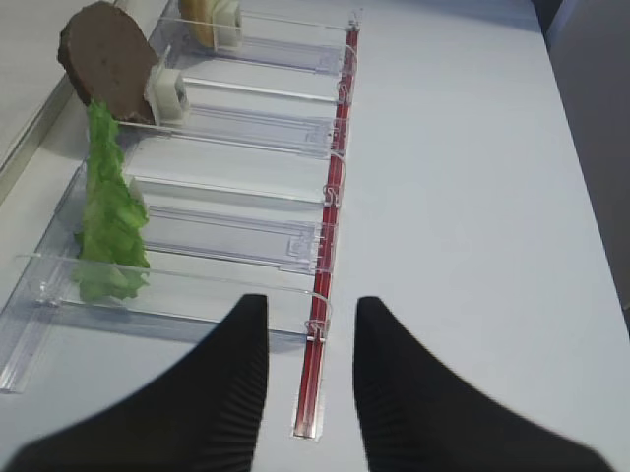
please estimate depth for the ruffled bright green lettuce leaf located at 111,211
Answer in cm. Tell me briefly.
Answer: Around 25.3 cm.
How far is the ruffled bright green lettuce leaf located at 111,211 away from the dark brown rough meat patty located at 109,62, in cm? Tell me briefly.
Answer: Around 14.7 cm.
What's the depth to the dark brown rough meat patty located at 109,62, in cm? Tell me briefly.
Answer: The depth is 34.4 cm.
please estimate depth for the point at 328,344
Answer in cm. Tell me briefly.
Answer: Estimated at 29.3 cm.
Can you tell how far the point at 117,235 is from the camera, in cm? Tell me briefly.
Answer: The point at 117,235 sits about 25.9 cm away.
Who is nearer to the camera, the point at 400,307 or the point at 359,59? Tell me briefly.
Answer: I'd say the point at 400,307.
